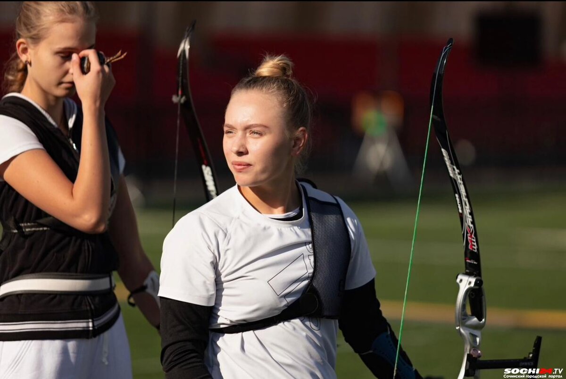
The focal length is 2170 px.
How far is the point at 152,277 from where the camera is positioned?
812 cm

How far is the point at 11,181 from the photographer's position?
7.08m

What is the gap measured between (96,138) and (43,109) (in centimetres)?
34

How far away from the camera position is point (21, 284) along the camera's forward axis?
7094 millimetres

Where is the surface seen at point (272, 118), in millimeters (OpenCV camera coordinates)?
(-31, -209, 6371)

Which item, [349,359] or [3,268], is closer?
[3,268]

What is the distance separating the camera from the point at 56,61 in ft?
23.9

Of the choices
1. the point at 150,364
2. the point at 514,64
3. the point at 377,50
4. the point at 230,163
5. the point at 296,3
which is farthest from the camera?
the point at 377,50

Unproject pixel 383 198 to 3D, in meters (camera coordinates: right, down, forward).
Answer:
(2.02, 0.19, 43.66)

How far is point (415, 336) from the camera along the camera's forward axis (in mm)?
18187

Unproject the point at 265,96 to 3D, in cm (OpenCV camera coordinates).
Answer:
(-5, -27, 641)

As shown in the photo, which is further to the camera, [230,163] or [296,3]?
[296,3]

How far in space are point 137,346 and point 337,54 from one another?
44.0 metres

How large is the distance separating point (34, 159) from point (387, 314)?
12.8 m

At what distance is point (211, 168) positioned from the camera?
27.4ft

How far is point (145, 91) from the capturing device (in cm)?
4634

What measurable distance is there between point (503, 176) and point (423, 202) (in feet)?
37.4

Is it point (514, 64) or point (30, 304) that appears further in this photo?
point (514, 64)

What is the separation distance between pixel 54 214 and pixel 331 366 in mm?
1095

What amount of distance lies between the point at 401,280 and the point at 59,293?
17.3 metres

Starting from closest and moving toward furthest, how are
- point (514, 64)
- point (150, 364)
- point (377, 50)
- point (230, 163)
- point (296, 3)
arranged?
point (230, 163), point (150, 364), point (514, 64), point (296, 3), point (377, 50)

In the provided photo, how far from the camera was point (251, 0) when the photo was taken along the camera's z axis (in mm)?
51531

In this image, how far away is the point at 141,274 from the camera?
809 centimetres
